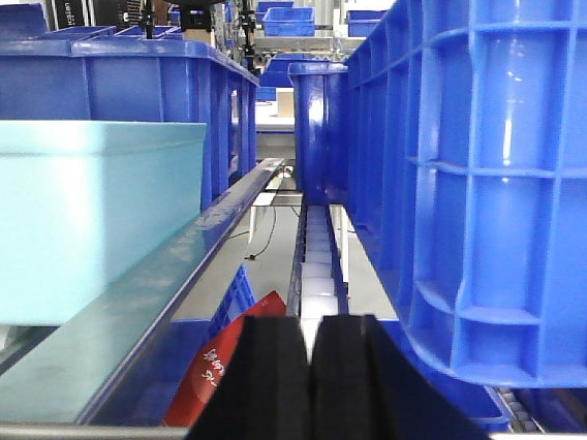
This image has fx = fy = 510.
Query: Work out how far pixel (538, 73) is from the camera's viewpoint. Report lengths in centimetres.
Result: roughly 18.4 centimetres
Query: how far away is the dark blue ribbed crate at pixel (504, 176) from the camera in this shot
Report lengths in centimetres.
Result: roughly 19.0 centimetres
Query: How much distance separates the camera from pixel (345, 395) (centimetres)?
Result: roughly 8.4 centimetres
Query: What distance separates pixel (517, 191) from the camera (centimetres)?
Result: roughly 19.2 centimetres
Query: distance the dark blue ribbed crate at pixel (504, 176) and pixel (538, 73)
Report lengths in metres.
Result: roughly 0.038 metres
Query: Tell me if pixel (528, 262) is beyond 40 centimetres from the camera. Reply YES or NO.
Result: NO
